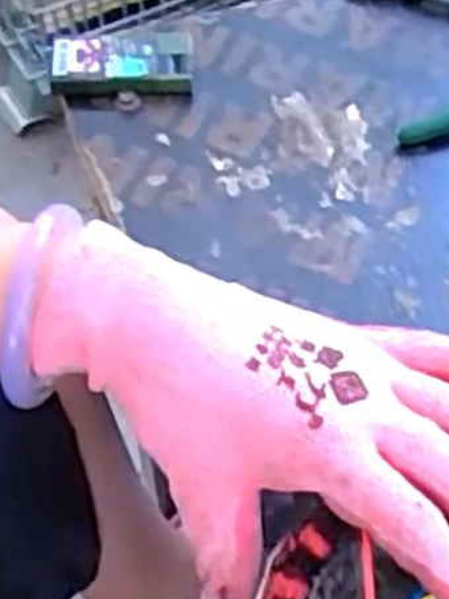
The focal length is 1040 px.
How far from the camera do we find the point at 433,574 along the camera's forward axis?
31.8 cm

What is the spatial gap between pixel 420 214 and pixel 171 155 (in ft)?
0.390

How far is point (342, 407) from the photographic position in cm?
32.9

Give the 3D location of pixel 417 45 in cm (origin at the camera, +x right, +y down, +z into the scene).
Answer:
(10.0, -13.1, 52.4)

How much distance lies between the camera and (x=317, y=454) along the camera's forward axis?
325 mm

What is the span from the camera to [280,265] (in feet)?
1.470

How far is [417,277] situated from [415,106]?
101 mm

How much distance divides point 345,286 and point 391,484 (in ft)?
0.444

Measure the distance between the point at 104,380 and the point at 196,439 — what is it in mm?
35

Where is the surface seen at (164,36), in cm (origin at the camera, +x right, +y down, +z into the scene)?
(-2.9, -13.0, 51.2)

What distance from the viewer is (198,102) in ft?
1.653

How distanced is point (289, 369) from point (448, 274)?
14.1cm

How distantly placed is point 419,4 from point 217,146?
5.93 inches

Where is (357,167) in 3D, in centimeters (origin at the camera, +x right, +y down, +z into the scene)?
(6.2, -6.2, 48.2)

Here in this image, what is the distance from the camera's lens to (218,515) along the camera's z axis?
342mm

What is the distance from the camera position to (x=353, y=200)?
1.542ft

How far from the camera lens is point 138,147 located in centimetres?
48.6

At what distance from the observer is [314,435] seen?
32.4cm
